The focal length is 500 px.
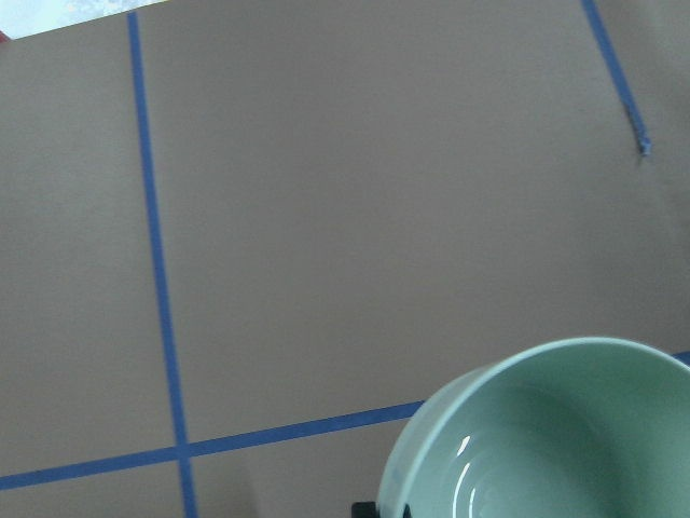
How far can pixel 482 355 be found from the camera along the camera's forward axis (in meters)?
0.373

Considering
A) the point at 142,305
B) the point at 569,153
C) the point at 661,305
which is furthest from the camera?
the point at 142,305

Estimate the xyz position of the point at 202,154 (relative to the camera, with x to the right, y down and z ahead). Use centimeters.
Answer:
(-12.7, -9.5, 44.3)

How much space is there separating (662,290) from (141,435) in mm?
412

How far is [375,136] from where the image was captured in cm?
42.1

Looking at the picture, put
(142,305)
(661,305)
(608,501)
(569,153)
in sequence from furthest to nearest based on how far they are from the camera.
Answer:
1. (142,305)
2. (569,153)
3. (661,305)
4. (608,501)

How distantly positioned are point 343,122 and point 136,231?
0.203 m

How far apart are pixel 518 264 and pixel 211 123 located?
0.288 m

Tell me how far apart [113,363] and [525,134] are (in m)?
0.385

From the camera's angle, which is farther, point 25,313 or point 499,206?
point 25,313

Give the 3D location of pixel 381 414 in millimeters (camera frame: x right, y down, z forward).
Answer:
(27, 115, 376)

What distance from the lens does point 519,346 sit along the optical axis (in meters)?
0.370

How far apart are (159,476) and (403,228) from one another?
0.275 metres

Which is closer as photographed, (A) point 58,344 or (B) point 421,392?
(B) point 421,392

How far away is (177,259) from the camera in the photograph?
427 millimetres

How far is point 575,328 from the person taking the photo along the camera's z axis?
0.366m

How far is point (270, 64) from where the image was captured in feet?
1.480

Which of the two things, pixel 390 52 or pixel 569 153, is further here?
pixel 390 52

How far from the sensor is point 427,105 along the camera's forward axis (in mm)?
419

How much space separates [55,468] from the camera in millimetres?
407

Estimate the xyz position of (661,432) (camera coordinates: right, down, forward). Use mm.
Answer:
(123, 66, 195)

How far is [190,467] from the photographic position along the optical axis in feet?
1.280

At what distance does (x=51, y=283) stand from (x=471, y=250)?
36.2 centimetres
